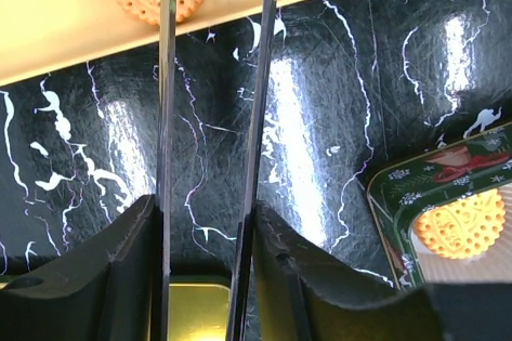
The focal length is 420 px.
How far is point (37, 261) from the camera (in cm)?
26.0
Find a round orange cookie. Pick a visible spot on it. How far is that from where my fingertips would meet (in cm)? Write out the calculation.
Where the fingertips would meet: at (206, 211), depth ≈ 14.9 cm
Round orange cookie: at (461, 228), depth ≈ 22.5 cm
Ahead = object depth - fingertip depth = 22.5 - 14.9 = 7.6 cm
Right of the fingertips ≈ 13.7 cm
Down from the fingertips ≈ 2.0 cm
Distance = √(ahead² + right² + down²) = √(7.6² + 13.7² + 2.0²) = 15.8 cm
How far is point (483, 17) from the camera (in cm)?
21.3
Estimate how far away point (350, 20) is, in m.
0.216
